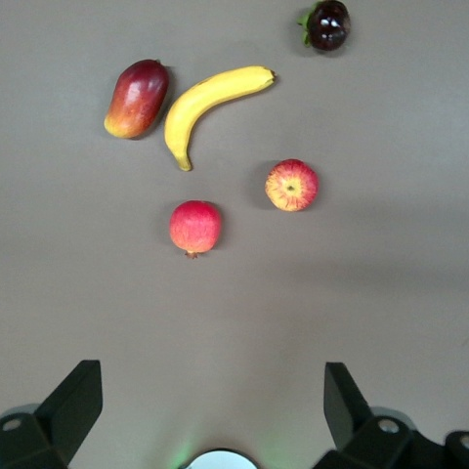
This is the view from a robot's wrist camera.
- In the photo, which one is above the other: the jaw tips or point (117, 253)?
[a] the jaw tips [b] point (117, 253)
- b
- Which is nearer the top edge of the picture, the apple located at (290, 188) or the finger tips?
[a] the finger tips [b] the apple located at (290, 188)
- b
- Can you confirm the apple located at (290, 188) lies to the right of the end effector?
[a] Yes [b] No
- a
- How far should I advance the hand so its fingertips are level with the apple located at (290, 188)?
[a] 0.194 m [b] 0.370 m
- b
